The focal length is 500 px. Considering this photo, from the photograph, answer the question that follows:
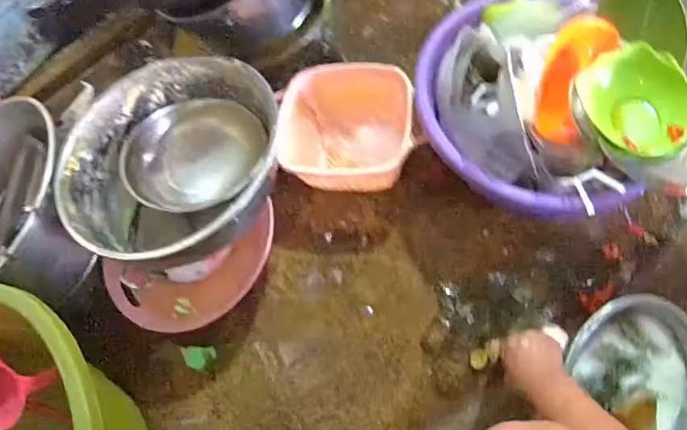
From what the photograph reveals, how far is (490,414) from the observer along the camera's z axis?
66.8 centimetres

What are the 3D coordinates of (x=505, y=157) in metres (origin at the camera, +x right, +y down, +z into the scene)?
(0.218, -0.074, 0.639)

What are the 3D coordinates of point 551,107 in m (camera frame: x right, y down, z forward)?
(0.290, -0.143, 0.634)

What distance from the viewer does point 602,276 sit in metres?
0.723

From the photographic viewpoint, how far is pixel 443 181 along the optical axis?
86.0cm

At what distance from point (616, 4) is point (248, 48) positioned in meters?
0.644

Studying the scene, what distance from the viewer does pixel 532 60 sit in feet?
2.256

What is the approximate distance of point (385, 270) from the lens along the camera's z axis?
0.806 metres

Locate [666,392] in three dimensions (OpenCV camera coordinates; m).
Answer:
(0.469, 0.261, 0.575)

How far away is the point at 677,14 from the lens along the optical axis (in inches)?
23.06

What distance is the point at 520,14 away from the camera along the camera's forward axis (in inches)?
28.79

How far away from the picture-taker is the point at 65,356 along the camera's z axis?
0.532 metres

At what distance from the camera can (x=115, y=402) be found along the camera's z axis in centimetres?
76.2

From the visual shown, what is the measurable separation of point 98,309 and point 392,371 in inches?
21.09
